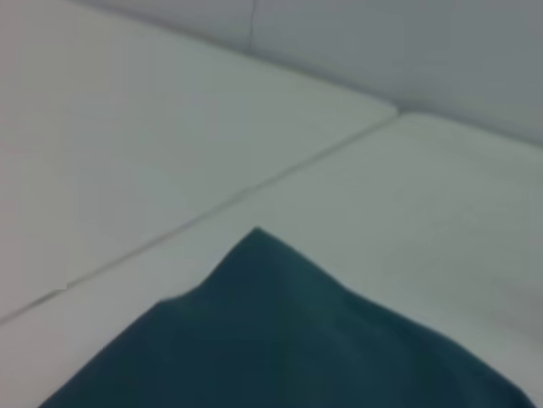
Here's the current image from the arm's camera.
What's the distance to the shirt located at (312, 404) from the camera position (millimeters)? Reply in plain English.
Along the camera's viewing axis, the shirt located at (312, 404) is 419 millimeters out.
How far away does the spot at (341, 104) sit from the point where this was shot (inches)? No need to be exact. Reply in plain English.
Measured from the camera, the spot at (341, 104) is 33 inches away.
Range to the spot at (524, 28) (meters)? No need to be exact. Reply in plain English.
From the lens, the spot at (524, 28) is about 0.77 meters away.
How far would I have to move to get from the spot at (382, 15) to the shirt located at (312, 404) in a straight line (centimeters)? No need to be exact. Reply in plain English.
The 3D distance between the spot at (382, 15) and the shirt located at (312, 404) comes to 51 centimeters.
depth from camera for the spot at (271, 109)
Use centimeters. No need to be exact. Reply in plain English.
From where the picture was taken, the spot at (271, 109) is about 80 centimeters away.
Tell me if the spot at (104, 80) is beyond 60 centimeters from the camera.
Yes
